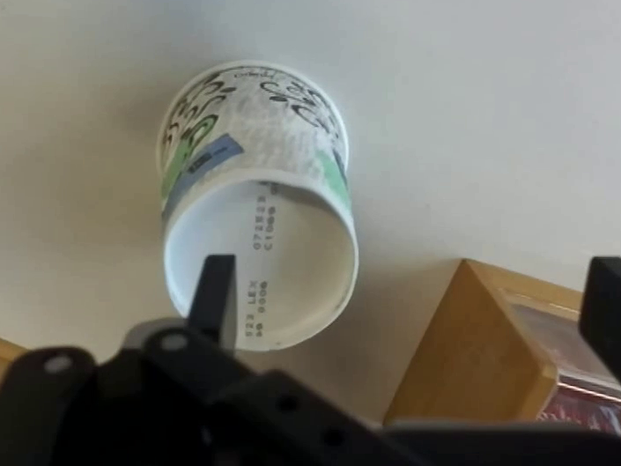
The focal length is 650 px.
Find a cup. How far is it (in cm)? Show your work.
Position in the image: (252, 139)
Endpoints: (162, 212), (350, 198)
Size in pixels = √((350 - 162)² + (212 - 198)²) = 189 px
Actual size ≈ 6.0 cm
Depth = focal length · actual size / size in pixels = 650 · 6.0 / 189 = 20.6 cm
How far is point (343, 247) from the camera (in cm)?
20.8
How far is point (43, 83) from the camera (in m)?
0.284
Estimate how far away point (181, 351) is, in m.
0.112
